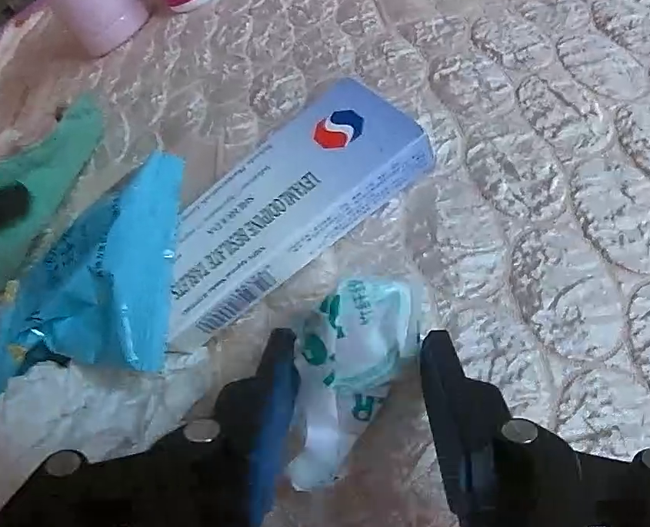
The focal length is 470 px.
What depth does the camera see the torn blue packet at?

0.140 m

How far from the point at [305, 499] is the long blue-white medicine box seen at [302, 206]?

0.090 m

